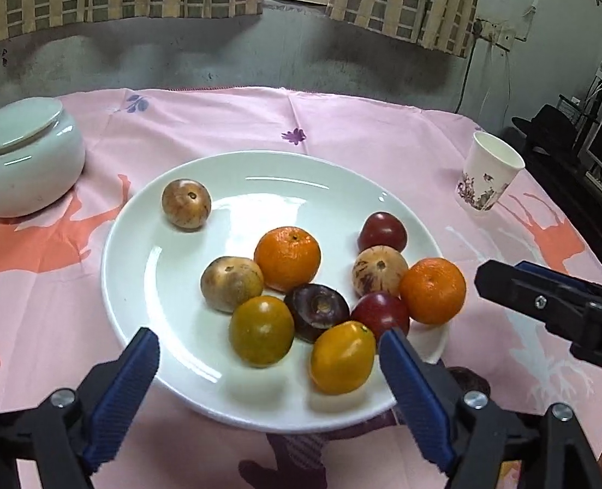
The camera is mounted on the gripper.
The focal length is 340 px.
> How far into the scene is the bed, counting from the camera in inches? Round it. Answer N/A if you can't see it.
N/A
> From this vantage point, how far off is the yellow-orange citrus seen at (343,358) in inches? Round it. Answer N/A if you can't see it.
Looks like 7 inches.
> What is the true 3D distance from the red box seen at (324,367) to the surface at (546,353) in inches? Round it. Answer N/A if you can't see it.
N/A
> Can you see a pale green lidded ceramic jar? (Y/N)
Y
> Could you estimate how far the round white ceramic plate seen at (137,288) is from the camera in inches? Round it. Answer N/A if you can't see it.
The depth is 8 inches.
